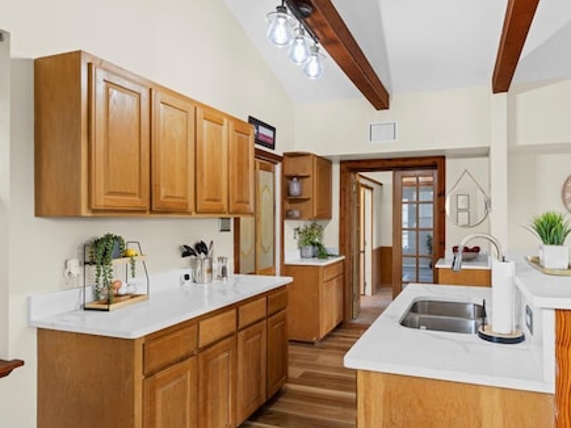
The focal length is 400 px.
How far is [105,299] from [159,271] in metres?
0.53

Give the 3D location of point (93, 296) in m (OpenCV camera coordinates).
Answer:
(-1.04, 0.45, 2.38)

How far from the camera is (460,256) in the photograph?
5.75ft

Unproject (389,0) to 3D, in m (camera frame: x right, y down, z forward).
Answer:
(0.80, -1.63, 2.95)

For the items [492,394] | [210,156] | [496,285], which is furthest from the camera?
[210,156]

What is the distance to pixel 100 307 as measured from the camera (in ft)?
7.31

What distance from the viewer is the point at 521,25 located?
7.68 ft

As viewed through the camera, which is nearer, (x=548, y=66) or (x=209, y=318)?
(x=209, y=318)

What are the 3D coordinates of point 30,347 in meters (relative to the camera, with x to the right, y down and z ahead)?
(-1.19, 0.63, 2.07)

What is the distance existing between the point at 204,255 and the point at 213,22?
1847 mm

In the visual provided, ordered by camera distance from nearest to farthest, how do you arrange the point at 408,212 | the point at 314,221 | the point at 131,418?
1. the point at 131,418
2. the point at 314,221
3. the point at 408,212

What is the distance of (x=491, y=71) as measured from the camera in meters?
3.60

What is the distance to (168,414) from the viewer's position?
2.01 m

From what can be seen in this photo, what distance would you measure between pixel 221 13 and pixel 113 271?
2.20 meters

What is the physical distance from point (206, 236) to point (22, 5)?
182 centimetres

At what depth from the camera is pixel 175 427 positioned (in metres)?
2.05

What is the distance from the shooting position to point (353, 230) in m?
5.07

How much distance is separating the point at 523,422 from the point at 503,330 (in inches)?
15.6

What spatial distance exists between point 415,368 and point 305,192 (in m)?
3.26

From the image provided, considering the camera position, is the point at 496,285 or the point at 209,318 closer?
the point at 496,285

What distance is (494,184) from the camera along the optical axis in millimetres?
3655

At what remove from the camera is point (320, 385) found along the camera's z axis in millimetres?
3249

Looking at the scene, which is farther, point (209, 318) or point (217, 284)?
point (217, 284)
